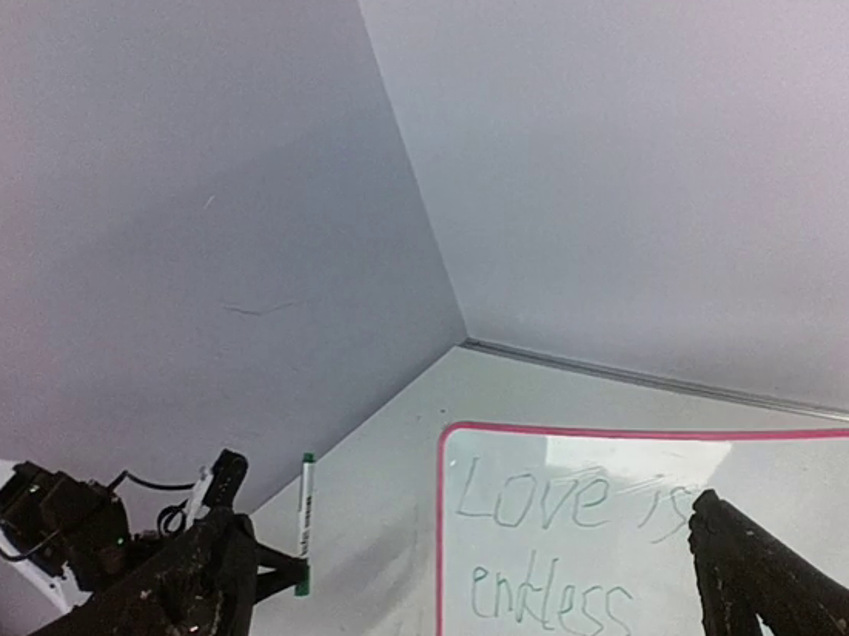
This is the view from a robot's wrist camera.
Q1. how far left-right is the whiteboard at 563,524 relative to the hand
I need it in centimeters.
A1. Right: 7.1 centimeters

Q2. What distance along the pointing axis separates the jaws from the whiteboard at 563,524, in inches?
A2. 7.4 inches

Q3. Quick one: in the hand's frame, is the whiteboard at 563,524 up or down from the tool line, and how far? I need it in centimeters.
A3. Down: 25.0 centimeters

